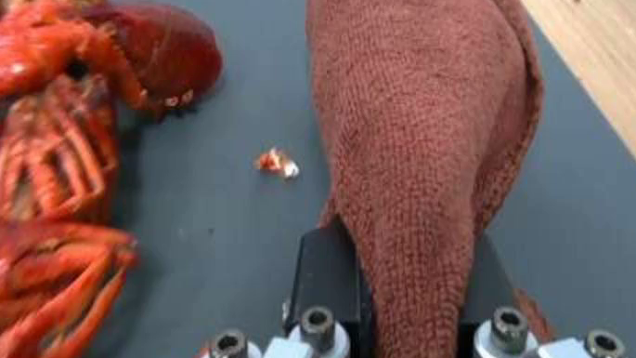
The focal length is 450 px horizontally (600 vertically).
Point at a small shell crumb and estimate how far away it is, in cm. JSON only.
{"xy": [277, 165], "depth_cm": 17.2}
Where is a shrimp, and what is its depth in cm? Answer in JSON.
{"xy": [16, 150], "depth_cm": 14.3}
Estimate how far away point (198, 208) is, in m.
0.156
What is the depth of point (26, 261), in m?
0.126
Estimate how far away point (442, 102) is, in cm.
11.7
